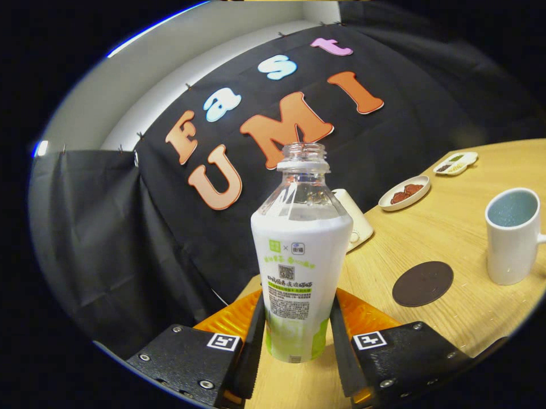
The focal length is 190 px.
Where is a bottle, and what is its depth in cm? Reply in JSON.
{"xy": [299, 266], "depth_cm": 9.0}
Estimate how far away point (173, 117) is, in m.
0.844
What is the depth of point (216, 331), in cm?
7.5
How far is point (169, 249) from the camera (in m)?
0.768
